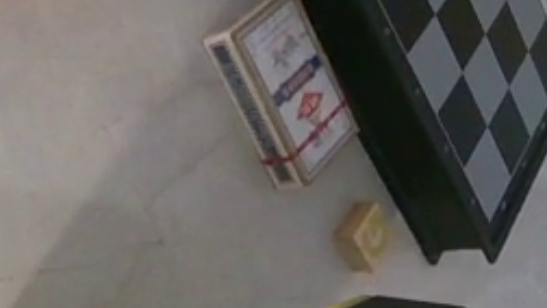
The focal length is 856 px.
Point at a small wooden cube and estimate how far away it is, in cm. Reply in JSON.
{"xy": [363, 237], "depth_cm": 46.8}
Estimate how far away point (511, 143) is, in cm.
52.7
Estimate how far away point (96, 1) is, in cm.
37.0
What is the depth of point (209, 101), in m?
0.41
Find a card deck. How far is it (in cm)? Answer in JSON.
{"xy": [290, 114], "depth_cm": 42.3}
